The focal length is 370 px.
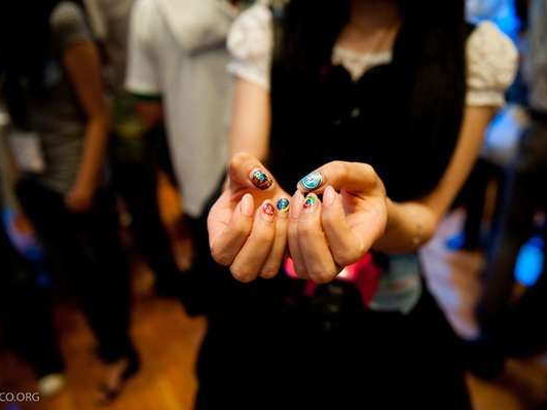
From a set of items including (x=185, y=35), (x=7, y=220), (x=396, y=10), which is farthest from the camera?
(x=7, y=220)

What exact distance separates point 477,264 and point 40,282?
81.8 inches

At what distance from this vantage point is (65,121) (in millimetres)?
1056

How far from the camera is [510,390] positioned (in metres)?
1.19

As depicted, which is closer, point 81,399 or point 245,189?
point 245,189

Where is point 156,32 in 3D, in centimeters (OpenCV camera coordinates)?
(-30, -45, 97)

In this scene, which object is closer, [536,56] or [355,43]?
[355,43]

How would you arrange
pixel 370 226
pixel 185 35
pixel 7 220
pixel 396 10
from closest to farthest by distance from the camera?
1. pixel 370 226
2. pixel 396 10
3. pixel 185 35
4. pixel 7 220

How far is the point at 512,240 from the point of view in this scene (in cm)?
114

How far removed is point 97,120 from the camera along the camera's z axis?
107 centimetres

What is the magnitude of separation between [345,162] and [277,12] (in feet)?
1.44

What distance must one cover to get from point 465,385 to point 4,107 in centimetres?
134

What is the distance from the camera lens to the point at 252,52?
2.21 feet

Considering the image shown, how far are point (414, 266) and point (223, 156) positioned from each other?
60cm

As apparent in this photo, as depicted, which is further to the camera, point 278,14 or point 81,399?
point 81,399

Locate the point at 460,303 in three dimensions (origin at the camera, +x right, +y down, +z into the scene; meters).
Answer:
(0.79, 0.42, 1.54)

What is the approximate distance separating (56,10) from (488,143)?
142 cm

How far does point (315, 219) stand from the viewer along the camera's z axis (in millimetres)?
361

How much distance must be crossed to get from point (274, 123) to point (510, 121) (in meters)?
1.19

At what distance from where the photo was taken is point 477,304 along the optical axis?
1368 mm

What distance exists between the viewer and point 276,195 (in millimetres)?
448

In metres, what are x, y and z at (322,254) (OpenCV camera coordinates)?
(0.05, 0.05, 0.37)

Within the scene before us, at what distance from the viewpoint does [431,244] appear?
75.3 inches
